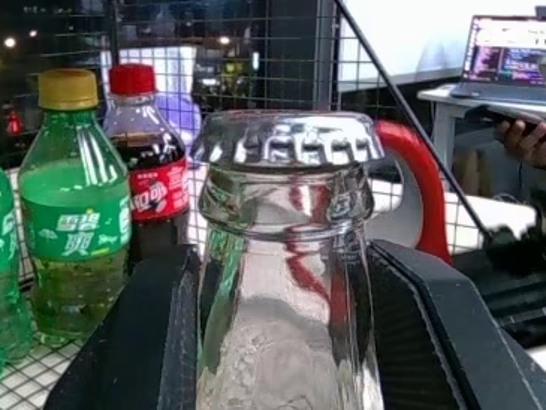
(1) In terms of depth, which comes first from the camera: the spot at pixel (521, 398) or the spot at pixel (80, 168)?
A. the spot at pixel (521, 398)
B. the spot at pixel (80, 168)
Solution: A
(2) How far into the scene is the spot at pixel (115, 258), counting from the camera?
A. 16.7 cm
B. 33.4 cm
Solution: B
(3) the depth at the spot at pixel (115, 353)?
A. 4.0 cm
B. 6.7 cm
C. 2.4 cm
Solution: B
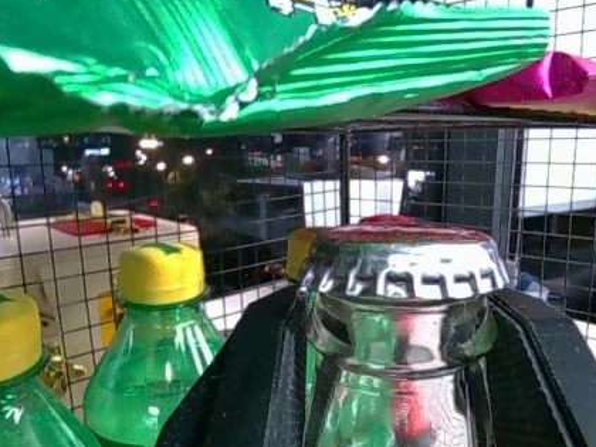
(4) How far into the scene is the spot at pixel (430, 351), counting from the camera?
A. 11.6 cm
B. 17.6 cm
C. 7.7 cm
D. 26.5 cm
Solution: C
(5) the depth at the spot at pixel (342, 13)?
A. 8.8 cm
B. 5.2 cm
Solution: A
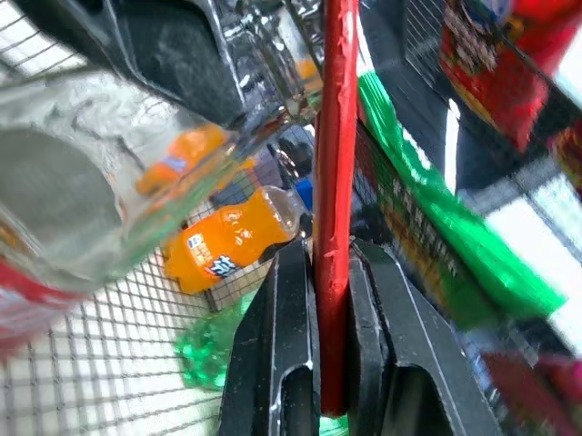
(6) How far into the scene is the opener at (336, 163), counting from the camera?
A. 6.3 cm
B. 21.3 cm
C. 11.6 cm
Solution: A
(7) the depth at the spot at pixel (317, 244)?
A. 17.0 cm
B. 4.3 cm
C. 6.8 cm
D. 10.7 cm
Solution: C
